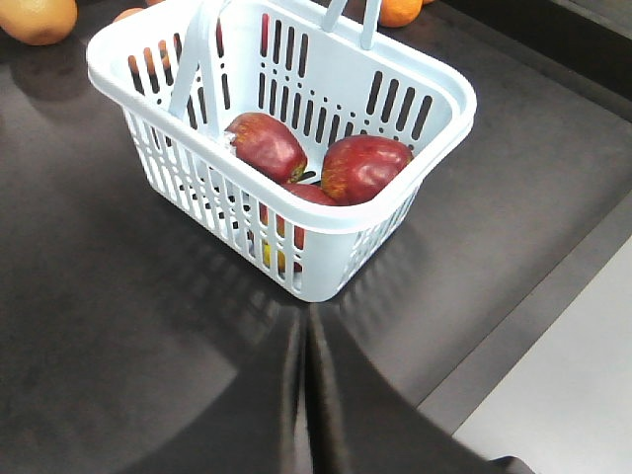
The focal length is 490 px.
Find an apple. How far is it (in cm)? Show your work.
Position in the image: (360, 163)
Edge pixels: (329, 195), (386, 137)
Span in the image = √((386 - 329)² + (195 - 137)²) = 81 px
True span ≈ 7.0 cm
Distance = focal length · true span / span in the image = 490 · 7.0 / 81 = 42.3 cm
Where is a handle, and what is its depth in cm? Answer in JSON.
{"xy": [332, 20], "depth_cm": 41.3}
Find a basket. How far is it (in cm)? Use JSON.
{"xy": [183, 71], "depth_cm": 29.4}
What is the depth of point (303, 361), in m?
0.10
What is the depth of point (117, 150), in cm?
51.0
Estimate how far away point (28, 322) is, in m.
0.38
